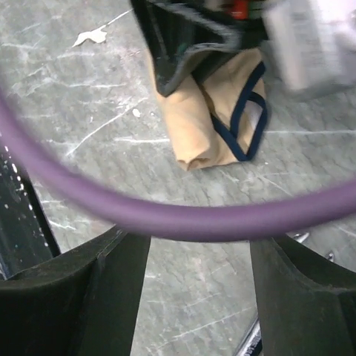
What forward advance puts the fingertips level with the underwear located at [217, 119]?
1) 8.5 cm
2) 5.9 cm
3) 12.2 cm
3) 12.2 cm
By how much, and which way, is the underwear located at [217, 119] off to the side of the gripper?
right by 1.1 cm
